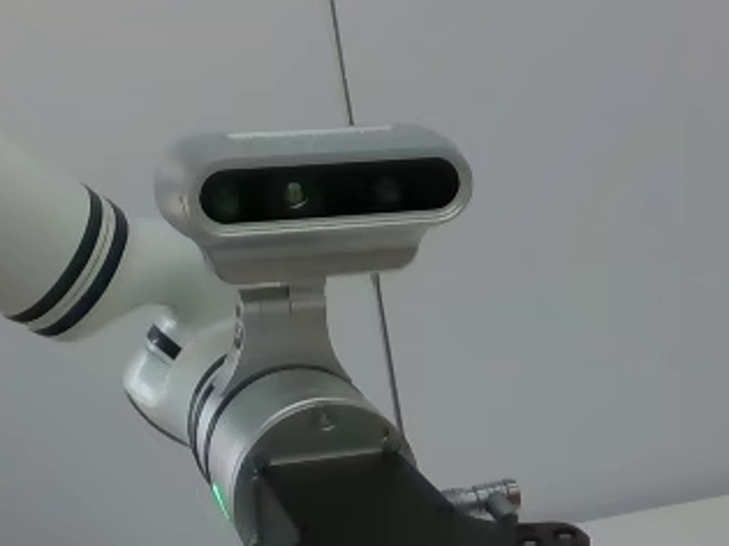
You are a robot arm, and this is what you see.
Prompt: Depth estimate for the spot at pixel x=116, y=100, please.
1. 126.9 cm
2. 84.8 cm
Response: 2

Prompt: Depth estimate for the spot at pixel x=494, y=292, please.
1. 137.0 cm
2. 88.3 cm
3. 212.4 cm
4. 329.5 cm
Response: 2

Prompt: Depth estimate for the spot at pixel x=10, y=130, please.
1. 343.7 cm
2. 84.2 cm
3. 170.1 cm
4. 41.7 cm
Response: 2

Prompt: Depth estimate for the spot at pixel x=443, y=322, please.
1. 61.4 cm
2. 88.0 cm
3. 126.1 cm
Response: 2

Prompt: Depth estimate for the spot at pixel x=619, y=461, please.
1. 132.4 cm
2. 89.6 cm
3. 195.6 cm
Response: 2

